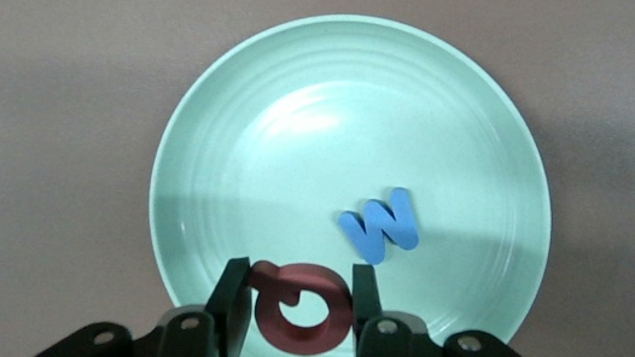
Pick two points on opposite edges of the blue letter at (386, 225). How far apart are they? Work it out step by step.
True size ≈ 3.6 cm
Opposite edges: (352, 242), (413, 214)
Size in the image = √((413 - 352)² + (242 - 214)²) = 67 px
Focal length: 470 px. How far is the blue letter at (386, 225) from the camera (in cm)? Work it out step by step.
Distance from the camera = focal length · true size / size in the image = 470 · 3.6 / 67 = 25.3 cm
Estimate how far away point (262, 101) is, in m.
0.253
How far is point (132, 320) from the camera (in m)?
0.279
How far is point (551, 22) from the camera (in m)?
0.238
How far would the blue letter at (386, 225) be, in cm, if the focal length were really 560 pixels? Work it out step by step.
Distance from the camera = focal length · true size / size in the image = 560 · 3.6 / 67 = 30.1 cm
